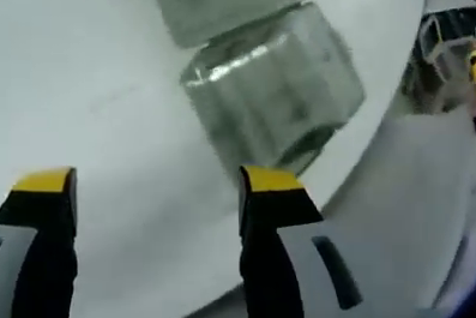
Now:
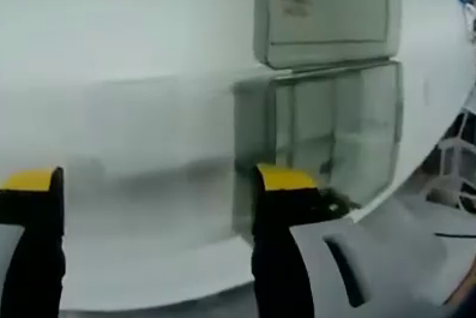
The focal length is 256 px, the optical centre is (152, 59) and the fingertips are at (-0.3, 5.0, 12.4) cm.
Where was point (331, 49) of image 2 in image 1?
[241, 18]
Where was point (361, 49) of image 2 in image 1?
[267, 8]
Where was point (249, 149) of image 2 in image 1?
[216, 120]
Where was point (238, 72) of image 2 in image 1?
[177, 66]
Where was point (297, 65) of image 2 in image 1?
[212, 38]
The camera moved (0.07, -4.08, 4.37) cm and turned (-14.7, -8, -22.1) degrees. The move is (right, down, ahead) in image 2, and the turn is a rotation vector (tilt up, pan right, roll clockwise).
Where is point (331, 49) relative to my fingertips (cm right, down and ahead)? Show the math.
In image 1: (241, 18)
Lens distortion: large, but it mostly cancels out here
Corrected for the turn = (241, 18) rotated by (14.7, 8, 22.1) degrees = (314, -7)
Disparity in y = -7 - 49 = -56 px
Pixels from centre = -7 - 59 = -66 px
Depth = (focal length · move down - pixels from centre · move ahead) / disparity = (256 · (-4.08) - (-66) · 4.37) / (-56) = (-1044.48 - (-288.42)) / (-56) = -756.06 / (-56) = 13.5 cm
Right of the camera ≈ 11.6 cm
Down from the camera ≈ -0.6 cm
Offset = (right, down, depth) - fingertips = (11.6, -0.6, 13.5) - (-0.3, 5.0, 12.4) = (11.9, -5.6, 1.1) cm
Between the fingers? no
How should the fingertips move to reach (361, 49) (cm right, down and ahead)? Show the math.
In image 1: (267, 8)
Lens distortion: large, but it mostly cancels out here
Corrected for the turn = (267, 8) rotated by (14.7, 8, 22.1) degrees = (349, -7)
Disparity in y = -7 - 49 = -56 px
Pixels from centre = -7 - 59 = -66 px
Depth = (focal length · move down - pixels from centre · move ahead) / disparity = (256 · (-4.08) - (-66) · 4.37) / (-56) = (-1044.48 - (-288.42)) / (-56) = -756.06 / (-56) = 13.5 cm
Right of the camera ≈ 14.8 cm
Down from the camera ≈ -0.7 cm
Offset = (right, down, depth) - fingertips = (14.8, -0.7, 13.5) - (-0.3, 5.0, 12.4) = (15.1, -5.7, 1.1) cm
Between the fingers? no
